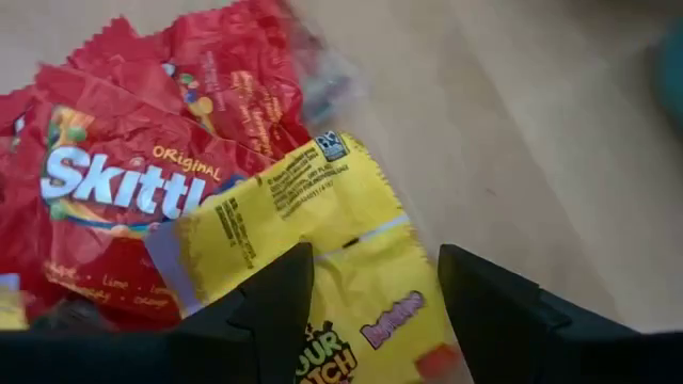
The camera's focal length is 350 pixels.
Checking alignment with the yellow packet @ (320, 256): does the arm go left or right? Tell me briefly.
To grasp the yellow packet @ (320, 256), the jaws have to slide left.
Depth to the yellow packet @ (320, 256), please. Give it in centimeters. Tell me briefly.
The yellow packet @ (320, 256) has a depth from the camera of 9.7 cm.
